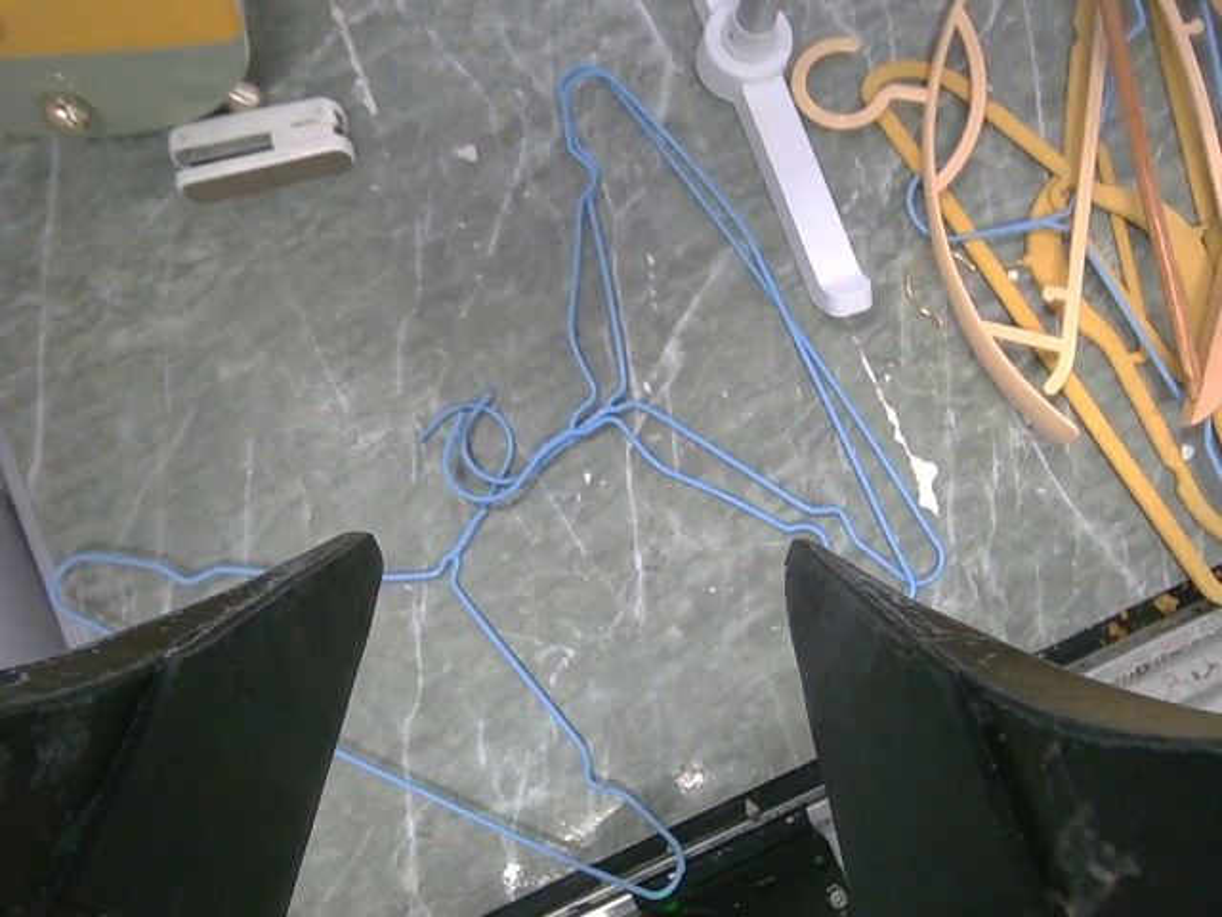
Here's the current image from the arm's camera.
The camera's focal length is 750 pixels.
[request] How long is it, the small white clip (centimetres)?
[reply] 10.2
